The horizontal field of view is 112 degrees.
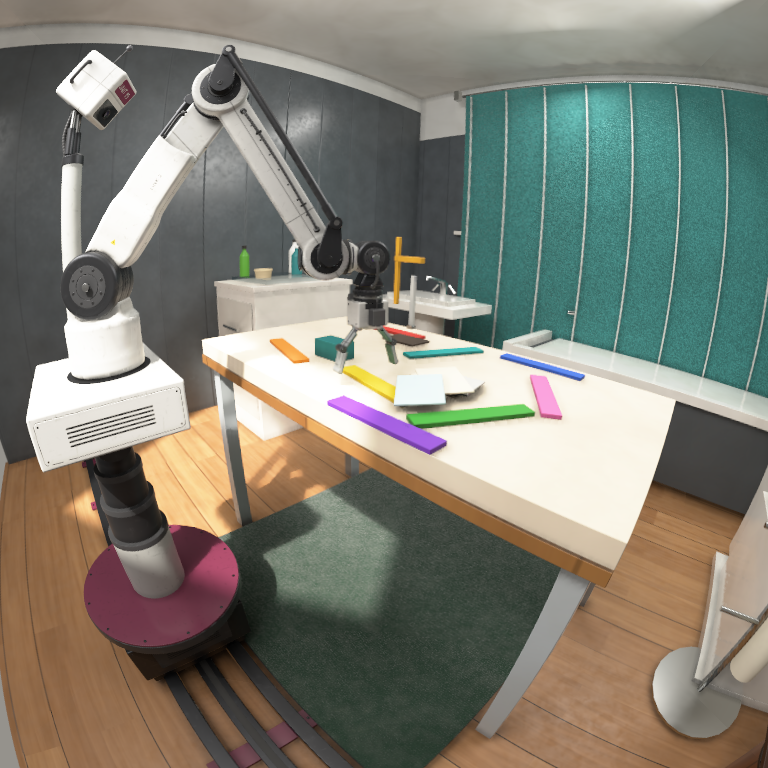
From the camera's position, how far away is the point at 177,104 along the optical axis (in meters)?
1.748

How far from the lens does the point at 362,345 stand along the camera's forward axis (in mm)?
1218

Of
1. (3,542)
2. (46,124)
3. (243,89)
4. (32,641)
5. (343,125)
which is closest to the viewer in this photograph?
(243,89)

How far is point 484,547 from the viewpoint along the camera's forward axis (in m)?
1.393

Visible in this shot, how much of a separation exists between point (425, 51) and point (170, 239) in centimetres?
218.7

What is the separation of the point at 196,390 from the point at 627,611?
2665 millimetres

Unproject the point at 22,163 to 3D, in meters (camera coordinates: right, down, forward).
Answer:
(-1.939, -1.183, 1.229)

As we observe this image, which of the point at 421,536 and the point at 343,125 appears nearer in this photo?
the point at 421,536

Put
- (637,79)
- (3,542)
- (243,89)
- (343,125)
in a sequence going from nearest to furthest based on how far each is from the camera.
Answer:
1. (243,89)
2. (3,542)
3. (637,79)
4. (343,125)

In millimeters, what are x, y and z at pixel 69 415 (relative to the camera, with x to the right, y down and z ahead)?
(-511, 51, 496)

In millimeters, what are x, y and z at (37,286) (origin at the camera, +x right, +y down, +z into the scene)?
(-1906, -536, 1528)

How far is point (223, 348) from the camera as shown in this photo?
45.00 inches

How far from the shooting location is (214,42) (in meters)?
1.710

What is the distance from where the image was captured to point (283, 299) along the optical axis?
6.638 ft

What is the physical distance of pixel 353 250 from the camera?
2.488 feet

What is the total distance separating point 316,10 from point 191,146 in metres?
1.977

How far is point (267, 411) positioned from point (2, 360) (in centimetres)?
164.7

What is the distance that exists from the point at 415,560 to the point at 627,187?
247.2 centimetres

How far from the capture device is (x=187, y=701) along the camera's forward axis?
2.296ft

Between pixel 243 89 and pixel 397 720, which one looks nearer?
pixel 243 89

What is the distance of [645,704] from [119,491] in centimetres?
150.4

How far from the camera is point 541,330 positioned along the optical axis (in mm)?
2616

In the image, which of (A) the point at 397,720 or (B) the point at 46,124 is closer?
(A) the point at 397,720
